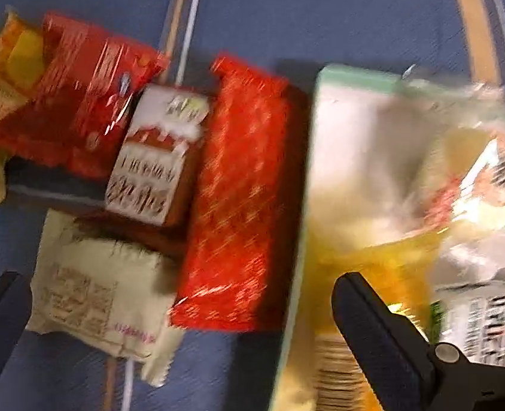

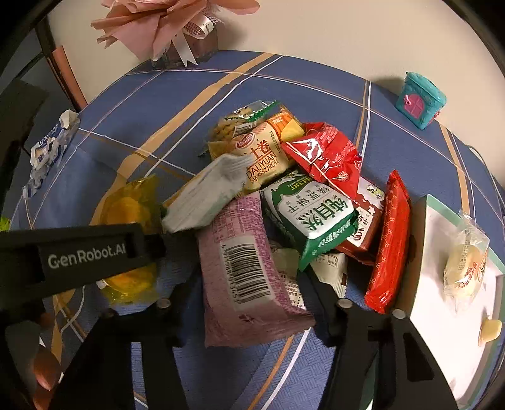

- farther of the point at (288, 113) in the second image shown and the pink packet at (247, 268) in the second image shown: the point at (288, 113) in the second image shown
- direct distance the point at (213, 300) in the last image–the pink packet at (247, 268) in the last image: 24mm
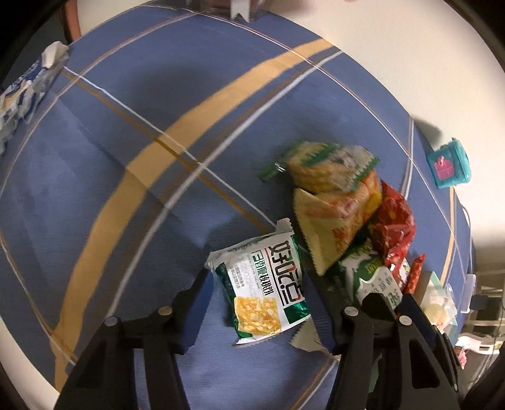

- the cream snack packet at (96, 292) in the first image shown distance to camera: 150mm
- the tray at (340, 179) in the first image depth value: 182mm
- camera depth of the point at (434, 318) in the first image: 141mm
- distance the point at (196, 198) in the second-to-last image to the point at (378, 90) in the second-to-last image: 403mm
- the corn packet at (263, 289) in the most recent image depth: 113mm
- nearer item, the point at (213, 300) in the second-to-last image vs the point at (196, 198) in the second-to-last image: the point at (213, 300) in the second-to-last image
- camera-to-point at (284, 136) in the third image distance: 161mm
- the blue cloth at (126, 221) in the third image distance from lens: 117mm
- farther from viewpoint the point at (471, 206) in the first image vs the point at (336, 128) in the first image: the point at (336, 128) in the first image
